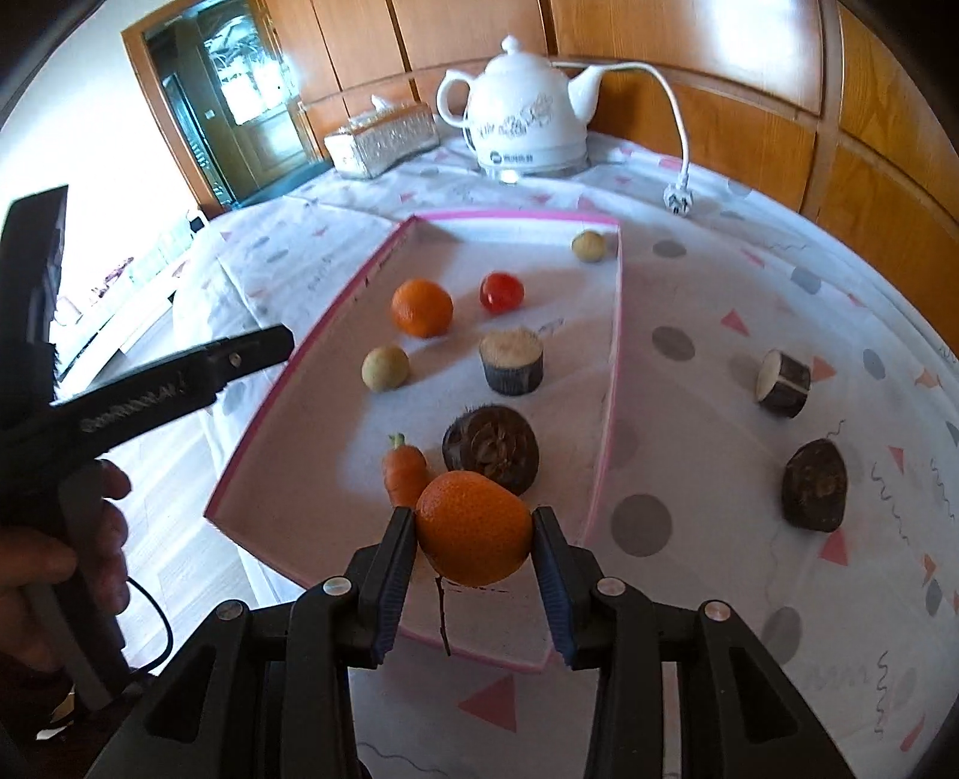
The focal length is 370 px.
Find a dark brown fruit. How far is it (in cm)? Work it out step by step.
Location: (491, 442)
Edges: (449, 427), (539, 461)
Apparent span = sqrt((539 - 449)**2 + (461 - 427)**2) = 96 px
Physical span ~ 4.4 cm
Distance from the camera = focal length * physical span / apparent span = 370 * 4.4 / 96 = 17.0 cm
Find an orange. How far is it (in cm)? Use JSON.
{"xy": [474, 528], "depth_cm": 10.6}
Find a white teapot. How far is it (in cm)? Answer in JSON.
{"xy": [527, 117], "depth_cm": 30.9}
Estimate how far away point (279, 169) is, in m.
2.936
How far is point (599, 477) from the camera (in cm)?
14.1
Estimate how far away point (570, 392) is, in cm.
19.8
